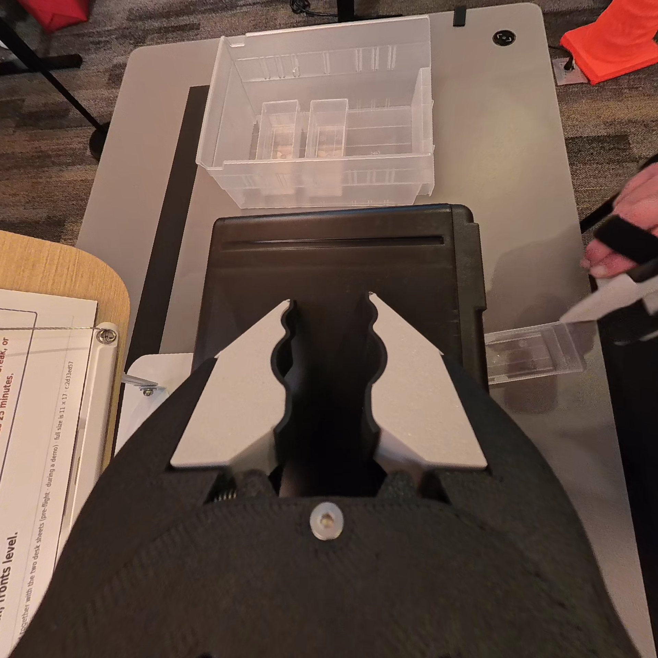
which farther pixel column 553, row 655 or pixel column 62, row 253: pixel column 62, row 253
pixel column 129, row 401 distance from pixel column 19, row 142: 214 centimetres
sensor-to-pixel column 129, row 401 distance: 37 centimetres
pixel column 490, row 243 camera depth: 38 centimetres
deeper object, pixel column 19, row 142 vs pixel column 134, row 345: pixel column 19, row 142
camera range to pixel column 330, row 487: 13 centimetres
pixel column 134, row 345 → pixel column 553, row 655 length: 48 centimetres
